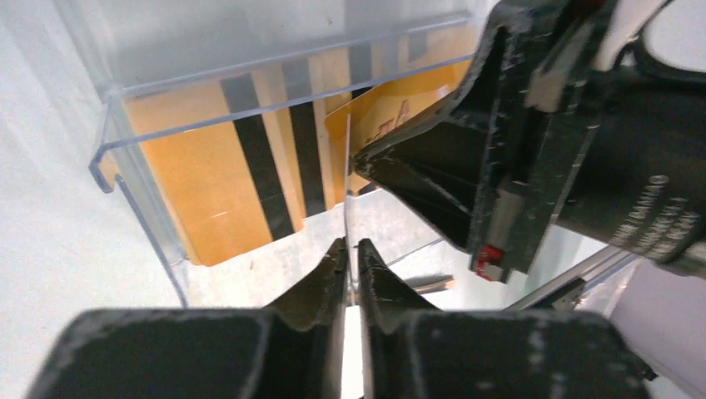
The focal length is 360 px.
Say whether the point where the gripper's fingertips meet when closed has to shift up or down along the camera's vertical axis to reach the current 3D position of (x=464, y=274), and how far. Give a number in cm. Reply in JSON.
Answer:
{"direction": "down", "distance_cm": 5.3}

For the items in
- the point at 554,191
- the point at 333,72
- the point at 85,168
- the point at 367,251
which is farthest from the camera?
the point at 333,72

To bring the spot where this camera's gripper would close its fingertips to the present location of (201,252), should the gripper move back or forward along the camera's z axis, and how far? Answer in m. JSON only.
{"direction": "forward", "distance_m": 0.022}

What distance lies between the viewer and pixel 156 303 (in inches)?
7.54

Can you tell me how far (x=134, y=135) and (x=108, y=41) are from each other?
3.5 centimetres

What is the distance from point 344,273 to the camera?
10.5 centimetres

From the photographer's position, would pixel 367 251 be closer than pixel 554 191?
No

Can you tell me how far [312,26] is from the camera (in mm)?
163

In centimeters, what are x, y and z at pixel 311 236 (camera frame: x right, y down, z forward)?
(-2.7, 2.3, 22.4)

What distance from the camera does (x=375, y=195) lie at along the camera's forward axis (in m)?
0.234

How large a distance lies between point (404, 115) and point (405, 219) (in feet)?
0.276

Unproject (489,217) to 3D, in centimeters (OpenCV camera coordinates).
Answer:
(4.8, 0.6, 12.7)

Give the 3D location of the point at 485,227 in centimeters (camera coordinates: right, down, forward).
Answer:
(4.8, 1.0, 13.1)

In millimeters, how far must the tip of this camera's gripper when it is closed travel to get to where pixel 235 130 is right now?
70

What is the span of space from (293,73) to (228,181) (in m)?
0.058

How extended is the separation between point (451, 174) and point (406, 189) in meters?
0.032

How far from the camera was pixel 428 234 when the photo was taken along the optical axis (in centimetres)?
28.4

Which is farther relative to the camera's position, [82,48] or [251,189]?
[251,189]

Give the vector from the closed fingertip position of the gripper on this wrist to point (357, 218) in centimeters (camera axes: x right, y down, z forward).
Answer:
(0.3, -0.7, 8.7)

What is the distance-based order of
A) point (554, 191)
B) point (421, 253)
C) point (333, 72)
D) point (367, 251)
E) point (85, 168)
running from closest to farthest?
point (554, 191) < point (367, 251) < point (85, 168) < point (333, 72) < point (421, 253)

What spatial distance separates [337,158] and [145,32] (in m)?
0.102

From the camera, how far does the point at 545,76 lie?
0.083 m

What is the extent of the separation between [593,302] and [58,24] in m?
0.748

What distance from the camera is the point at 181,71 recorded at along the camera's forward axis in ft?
0.478

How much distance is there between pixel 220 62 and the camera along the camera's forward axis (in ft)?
0.496

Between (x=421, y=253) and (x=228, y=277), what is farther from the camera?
(x=421, y=253)

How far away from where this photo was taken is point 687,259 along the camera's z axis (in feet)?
0.325
